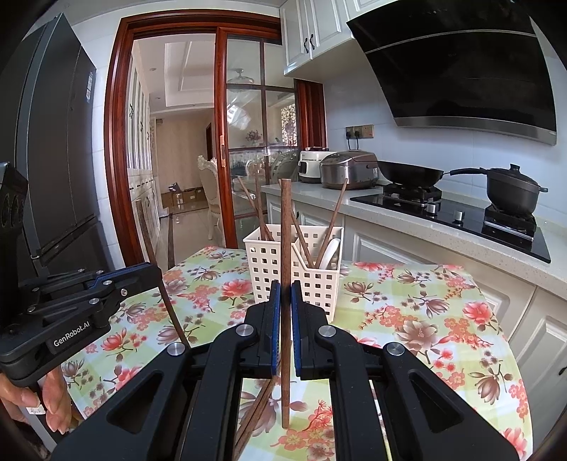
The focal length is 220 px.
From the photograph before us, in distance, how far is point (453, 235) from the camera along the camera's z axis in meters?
0.444

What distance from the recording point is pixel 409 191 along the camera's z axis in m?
0.784

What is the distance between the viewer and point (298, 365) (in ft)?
0.222

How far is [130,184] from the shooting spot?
143.5 centimetres

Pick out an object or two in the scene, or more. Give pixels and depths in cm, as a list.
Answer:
- white spoon (330, 252): 36.3 cm

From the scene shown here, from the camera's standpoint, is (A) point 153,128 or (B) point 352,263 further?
(A) point 153,128

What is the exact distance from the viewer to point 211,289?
472 millimetres

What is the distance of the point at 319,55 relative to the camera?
0.964 m

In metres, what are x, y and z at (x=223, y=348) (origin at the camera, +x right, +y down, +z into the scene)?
(-0.022, 0.040, 0.068)

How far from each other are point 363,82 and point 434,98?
2.147ft

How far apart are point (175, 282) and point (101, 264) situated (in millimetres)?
1112

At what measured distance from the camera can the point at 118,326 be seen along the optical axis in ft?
1.070

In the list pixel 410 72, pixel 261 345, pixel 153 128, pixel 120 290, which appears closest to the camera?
pixel 261 345

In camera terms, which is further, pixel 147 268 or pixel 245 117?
pixel 245 117

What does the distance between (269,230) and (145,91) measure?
3.383 meters

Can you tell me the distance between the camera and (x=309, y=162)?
140.4cm

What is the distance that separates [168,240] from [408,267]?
3189 millimetres

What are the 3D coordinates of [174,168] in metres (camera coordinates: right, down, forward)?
(-2.989, -1.782, 5.177)
